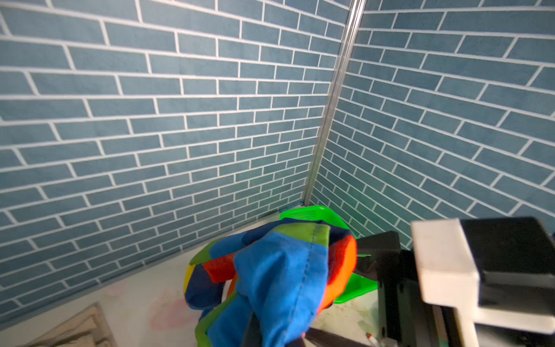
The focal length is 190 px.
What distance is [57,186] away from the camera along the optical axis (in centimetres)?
41.1

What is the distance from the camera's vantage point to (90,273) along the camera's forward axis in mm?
560

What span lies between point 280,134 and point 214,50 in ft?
1.139

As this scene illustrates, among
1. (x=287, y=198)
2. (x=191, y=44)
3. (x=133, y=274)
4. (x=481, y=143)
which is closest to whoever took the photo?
(x=191, y=44)

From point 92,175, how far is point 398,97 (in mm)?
866

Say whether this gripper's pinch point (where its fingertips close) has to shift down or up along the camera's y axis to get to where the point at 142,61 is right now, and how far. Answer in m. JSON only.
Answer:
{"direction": "up", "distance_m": 0.296}

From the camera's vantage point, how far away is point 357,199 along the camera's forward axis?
83.3 centimetres

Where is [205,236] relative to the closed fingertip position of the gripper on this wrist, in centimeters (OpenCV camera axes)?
(-26.5, 13.2, 69.5)

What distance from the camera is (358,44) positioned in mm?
673

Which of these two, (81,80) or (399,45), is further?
(399,45)

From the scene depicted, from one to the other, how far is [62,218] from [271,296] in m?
0.601

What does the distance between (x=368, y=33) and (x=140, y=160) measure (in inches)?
31.03

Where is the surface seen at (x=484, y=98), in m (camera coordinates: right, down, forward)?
(0.523, -0.206, 0.475)

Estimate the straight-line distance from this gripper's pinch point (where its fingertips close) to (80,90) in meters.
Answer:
0.500

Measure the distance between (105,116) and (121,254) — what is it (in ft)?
1.303

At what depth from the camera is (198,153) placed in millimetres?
586

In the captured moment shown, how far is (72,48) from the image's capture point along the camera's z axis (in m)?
0.334

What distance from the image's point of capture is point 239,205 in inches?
32.08

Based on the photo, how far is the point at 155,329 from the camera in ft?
1.719

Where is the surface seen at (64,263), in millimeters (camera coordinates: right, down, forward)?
(-533, 181, 501)

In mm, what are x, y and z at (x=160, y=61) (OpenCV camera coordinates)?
(-237, -255, 418)

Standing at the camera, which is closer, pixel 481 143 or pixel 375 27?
pixel 481 143

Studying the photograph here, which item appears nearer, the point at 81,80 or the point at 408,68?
the point at 81,80

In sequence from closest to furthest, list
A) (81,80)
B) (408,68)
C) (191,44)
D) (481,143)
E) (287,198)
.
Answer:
1. (81,80)
2. (191,44)
3. (481,143)
4. (408,68)
5. (287,198)

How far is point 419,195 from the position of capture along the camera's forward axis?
635mm

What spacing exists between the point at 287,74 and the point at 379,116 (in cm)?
34.9

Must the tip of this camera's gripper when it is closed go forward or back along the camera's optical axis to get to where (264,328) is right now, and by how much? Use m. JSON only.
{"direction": "back", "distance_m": 0.024}
